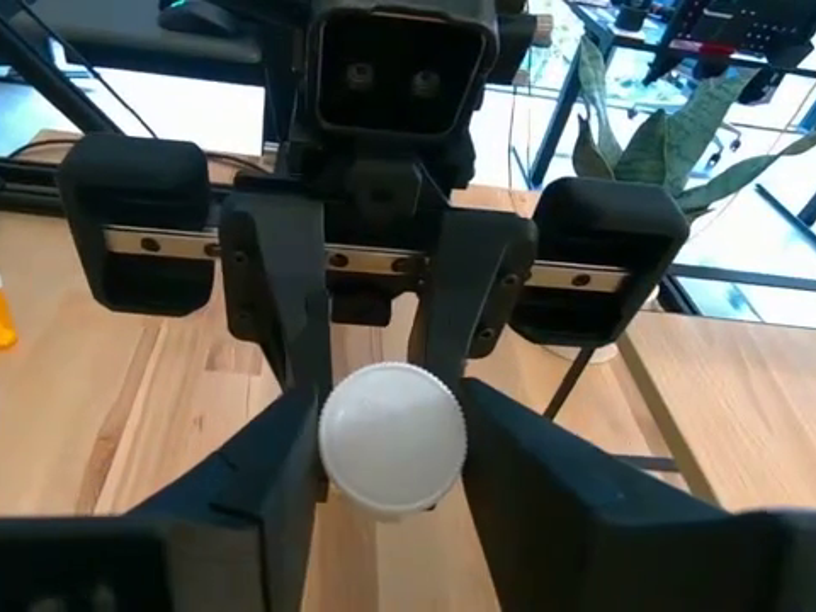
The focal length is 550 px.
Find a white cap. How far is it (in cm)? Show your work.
Position in the image: (393, 436)
Opposite edges: (392, 362), (392, 515)
Apparent span = 515 - 362 = 153 px
True span ~ 2.5 cm
Depth = focal length * true span / apparent span = 550 * 2.5 / 153 = 9.0 cm
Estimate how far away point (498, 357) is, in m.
0.48
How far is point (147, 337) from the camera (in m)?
0.44
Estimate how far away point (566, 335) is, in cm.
18.7
